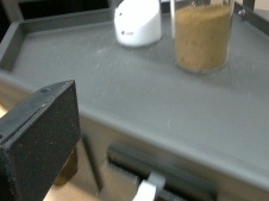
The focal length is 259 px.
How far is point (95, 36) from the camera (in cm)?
32.6
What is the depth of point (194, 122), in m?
0.197
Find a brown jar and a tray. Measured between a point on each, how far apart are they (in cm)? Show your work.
Brown jar: at (202, 13), depth ≈ 22.8 cm
Tray: at (161, 95), depth ≈ 22.5 cm
Offset in the image plane ≈ 8.1 cm
Depth offset = 22.8 - 22.5 = 0.3 cm
Total distance = sqrt(offset in the image plane^2 + depth offset^2) = sqrt(8.1^2 + 0.3^2) = 8.1 cm
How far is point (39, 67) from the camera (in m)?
0.266
